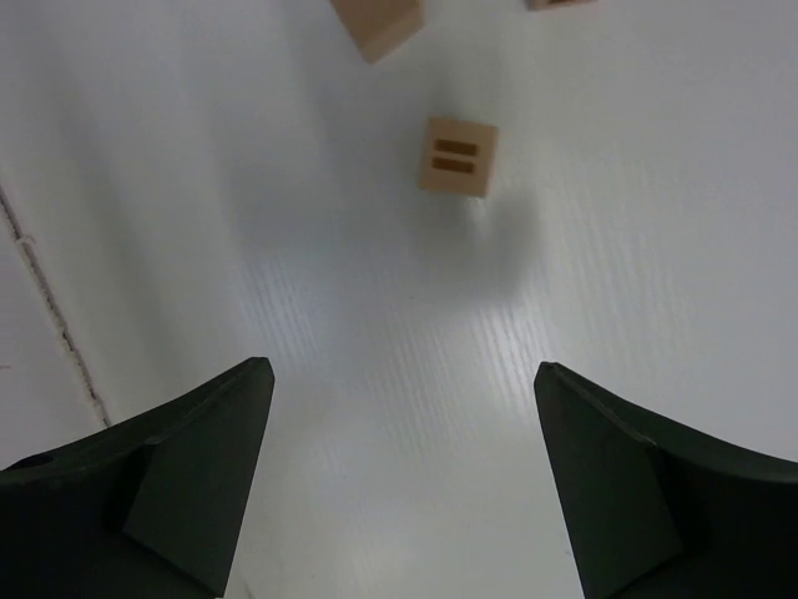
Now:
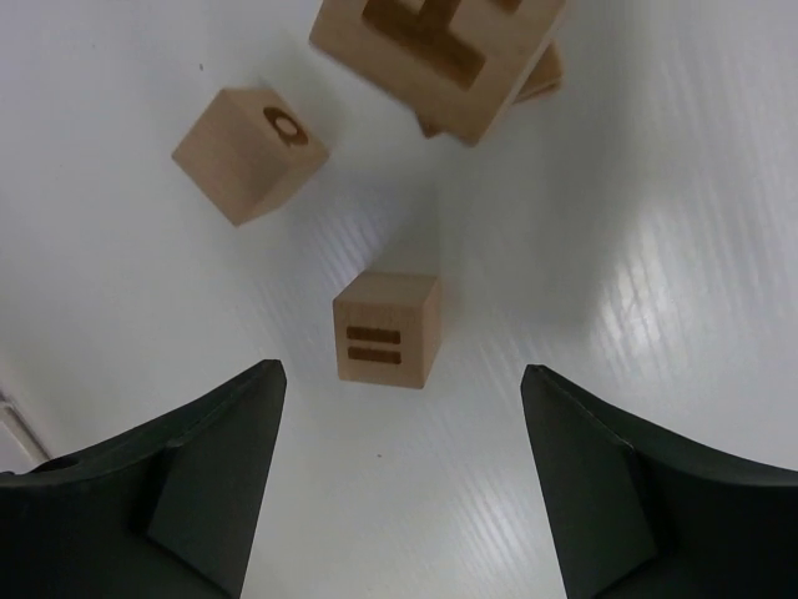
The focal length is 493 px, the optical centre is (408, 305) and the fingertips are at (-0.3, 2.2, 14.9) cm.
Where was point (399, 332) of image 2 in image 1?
[476, 146]
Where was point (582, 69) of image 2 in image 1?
out of view
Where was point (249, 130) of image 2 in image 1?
out of view
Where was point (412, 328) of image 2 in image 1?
[486, 145]
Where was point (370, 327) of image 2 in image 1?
[455, 140]
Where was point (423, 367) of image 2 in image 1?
[487, 179]
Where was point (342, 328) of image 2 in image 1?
[430, 141]
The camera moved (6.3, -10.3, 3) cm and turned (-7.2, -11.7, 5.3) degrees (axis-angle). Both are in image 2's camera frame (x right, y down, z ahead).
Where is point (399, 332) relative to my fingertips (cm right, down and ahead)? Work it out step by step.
Same point in image 1: (476, 146)
Lens distortion: small
Without the rotation = (476, 146) rotated by (7.2, 11.7, -5.3) degrees = (570, 53)
Parallax in y = 53 - 332 = -279 px
Pixels from centre = 53 - 305 = -252 px
Depth = (focal length · move down - pixels from centre · move ahead) / parallax = (493 · (-10.3) - (-252) · 3) / (-279) = (-5077.9 - (-756)) / (-279) = -4321.9 / (-279) = 15.5 cm
Right of the camera = (x - centre x) · depth / focal length = (399 - 408) · 15.5 / 493 = -0.3 cm
Down from the camera = (y - centre y) · depth / focal length = (332 - 305) · 15.5 / 493 = 0.8 cm
From the fingertips = (right, down, depth) - fingertips = (-0.3, 0.8, 15.5) - (-0.3, 2.2, 14.9) = (0.0, -1.4, 0.6) cm
Between the fingers? maybe
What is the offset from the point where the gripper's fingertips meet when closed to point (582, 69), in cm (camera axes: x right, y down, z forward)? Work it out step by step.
Same point in image 1: out of view, so can't triangulate
Depth by eye ≈ 14.1 cm
Right of the camera = (x - centre x) · depth / focal length = (582 - 408) · 14.1 / 493 = 5.0 cm
Down from the camera = (y - centre y) · depth / focal length = (69 - 305) · 14.1 / 493 = -6.7 cm
From the fingertips = (right, down, depth) - fingertips = (5.0, -6.7, 14.1) - (-0.3, 2.2, 14.9) = (5.3, -8.9, -0.8) cm
Between the fingers? no
